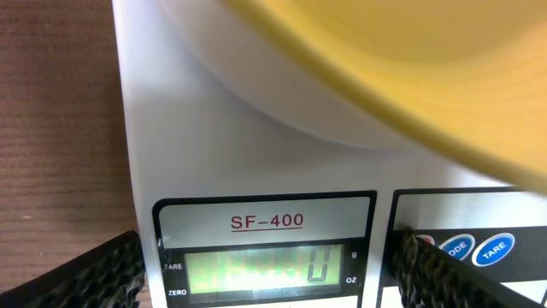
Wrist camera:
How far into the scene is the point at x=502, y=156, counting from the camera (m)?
I'd estimate 0.083 metres.
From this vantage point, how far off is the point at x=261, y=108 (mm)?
I'd say 75 millimetres.
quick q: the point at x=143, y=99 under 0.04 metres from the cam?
No
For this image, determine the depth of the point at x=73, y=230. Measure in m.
Depth: 0.102 metres.
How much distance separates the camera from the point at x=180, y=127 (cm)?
Looks like 7.5 centimetres.
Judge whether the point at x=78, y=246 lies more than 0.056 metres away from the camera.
Yes
